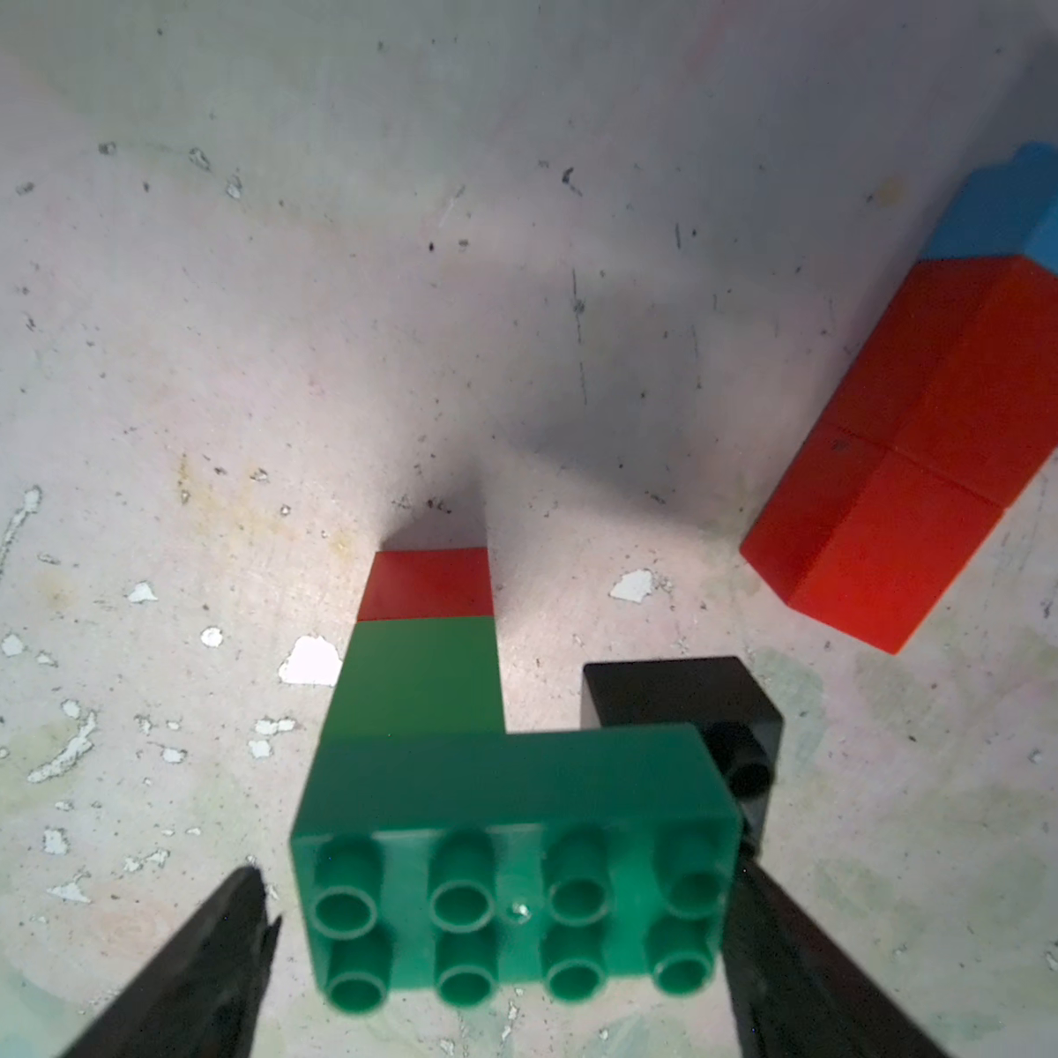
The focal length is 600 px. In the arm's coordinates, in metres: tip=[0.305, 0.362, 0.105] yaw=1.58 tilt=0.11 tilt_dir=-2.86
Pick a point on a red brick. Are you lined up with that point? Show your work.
Red brick: pixel (429, 583)
Going straight down, the gripper lands at: (483, 887)
Gap right in the image ≈ -0.016 m
Gap up in the image ≈ 0.019 m
Image right, in the arm's axes = (cos(yaw), sin(yaw)) = (cos(1.58), sin(1.58)) = (-0.009, 1.000)
Image up, in the arm's axes = (-sin(yaw), cos(yaw)) = (-1.000, -0.009)
Move = gap right × image right + gap up × image up = -0.016 × (-0.009, 1.000) + 0.019 × (-1.000, -0.009) = (-0.019, -0.016) m
New position = tip + move = (0.305, 0.362) + (-0.019, -0.016) = (0.286, 0.346) m
Distance to move = √((-0.019)² + (-0.016)²) = 0.025 m
Lined up (within 0.02 m)? 0.025 ≥ 0.02, so no
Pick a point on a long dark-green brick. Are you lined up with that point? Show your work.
Long dark-green brick: pixel (513, 871)
Going straight down, the gripper lands at: (483, 887)
Gap right in the image ≈ 0.004 m
Gap up in the image ≈ 0.021 m
Image right, in the arm's axes = (cos(yaw), sin(yaw)) = (cos(1.58), sin(1.58)) = (-0.009, 1.000)
Image up, in the arm's axes = (-sin(yaw), cos(yaw)) = (-1.000, -0.009)
Move = gap right × image right + gap up × image up = 0.004 × (-0.009, 1.000) + 0.021 × (-1.000, -0.009) = (-0.021, 0.004) m
New position = tip + move = (0.305, 0.362) + (-0.021, 0.004) = (0.284, 0.366) m
Distance to move = √((-0.021)² + 0.004²) = 0.021 m
Lined up (within 0.02 m)? 0.021 ≥ 0.02, so no
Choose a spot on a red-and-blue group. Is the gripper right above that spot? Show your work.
Red-and-blue group: pixel (952, 430)
Going straight down, the gripper lands at: (483, 887)
Gap right in the image ≈ 0.098 m
Gap up in the image ≈ 0.059 m
Image right, in the arm's axes = (cos(yaw), sin(yaw)) = (cos(1.58), sin(1.58)) = (-0.009, 1.000)
Image up, in the arm's axes = (-sin(yaw), cos(yaw)) = (-1.000, -0.009)
Move = gap right × image right + gap up × image up = 0.098 × (-0.009, 1.000) + 0.059 × (-1.000, -0.009) = (-0.060, 0.097) m
New position = tip + move = (0.305, 0.362) + (-0.060, 0.097) = (0.245, 0.459) m
Distance to move = √((-0.060)² + 0.097²) = 0.114 m
Lined up (within 0.02 m)? 0.114 ≥ 0.02, so no
